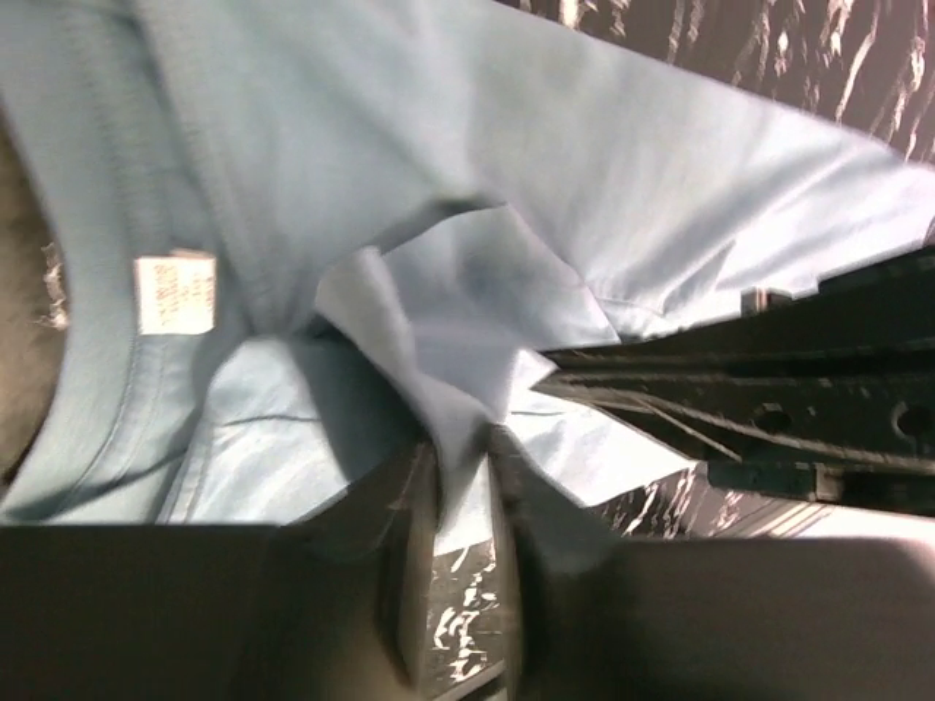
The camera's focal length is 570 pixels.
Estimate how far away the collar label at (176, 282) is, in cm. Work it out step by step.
Real size ~ 2.6 cm
Endpoints: (176, 250), (176, 335)
Apparent size = 335 - 250 = 85 px
Distance = focal length * real size / apparent size = 570 * 2.6 / 85 = 17.4 cm
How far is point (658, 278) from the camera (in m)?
0.309
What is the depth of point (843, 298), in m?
0.151
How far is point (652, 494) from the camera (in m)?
0.450
